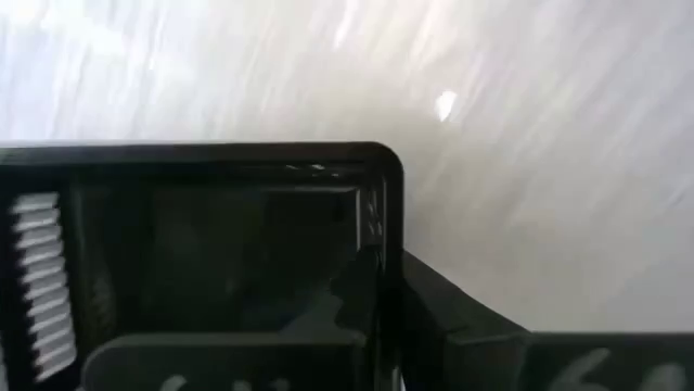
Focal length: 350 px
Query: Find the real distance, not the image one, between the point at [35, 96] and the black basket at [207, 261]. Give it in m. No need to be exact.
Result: 0.10 metres.
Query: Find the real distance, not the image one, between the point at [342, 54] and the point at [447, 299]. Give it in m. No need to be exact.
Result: 0.09 metres.
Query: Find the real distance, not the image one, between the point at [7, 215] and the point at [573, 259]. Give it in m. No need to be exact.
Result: 0.21 metres.
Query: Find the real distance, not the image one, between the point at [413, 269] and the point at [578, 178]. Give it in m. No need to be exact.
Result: 0.08 metres.
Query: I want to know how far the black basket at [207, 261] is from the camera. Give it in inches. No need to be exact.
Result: 6 inches.
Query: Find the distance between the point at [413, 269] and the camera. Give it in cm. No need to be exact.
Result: 9 centimetres.
